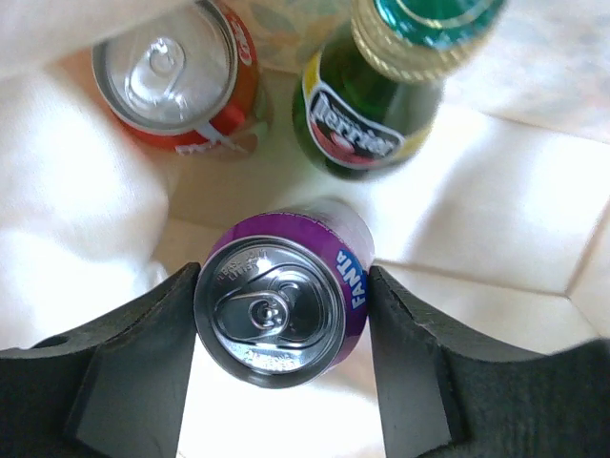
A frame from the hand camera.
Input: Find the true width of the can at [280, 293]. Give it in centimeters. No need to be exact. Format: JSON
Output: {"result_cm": 6}
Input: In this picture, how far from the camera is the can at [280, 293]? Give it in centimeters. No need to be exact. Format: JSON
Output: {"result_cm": 12}
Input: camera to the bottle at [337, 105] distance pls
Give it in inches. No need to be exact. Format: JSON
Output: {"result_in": 5}
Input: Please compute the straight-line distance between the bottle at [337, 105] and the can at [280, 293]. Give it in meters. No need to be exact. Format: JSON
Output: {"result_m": 0.06}
